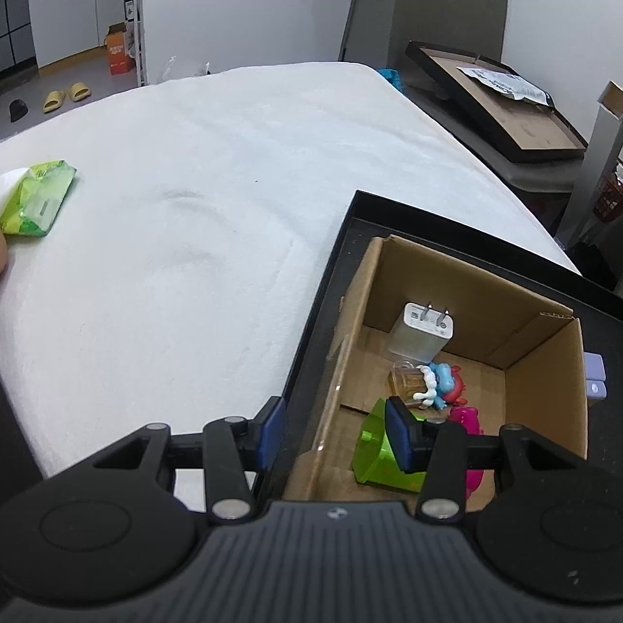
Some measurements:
When adding a border on one side to centre the white charger, which side gets the border, left or right? Answer: right
Treating the picture as a map oriented with south at the top, which is further south: the green toy or the white charger? Answer: the white charger
If this photo were placed immediately to the right of another photo, would the white charger be closer to the join than to this photo's outer edge? Answer: no
To slide the white cover at pixel (196, 239) away from the centre of the photo, which side of it should you push on, left or right? Answer: right
